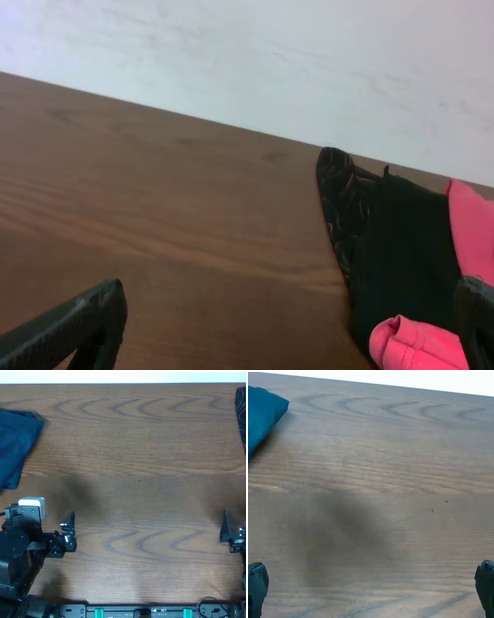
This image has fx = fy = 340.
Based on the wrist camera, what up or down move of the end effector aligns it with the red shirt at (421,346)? 12.6 cm down.
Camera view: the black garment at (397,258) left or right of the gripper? Right.
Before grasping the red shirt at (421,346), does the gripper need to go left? No.
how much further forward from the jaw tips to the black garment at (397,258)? 23.2 cm.
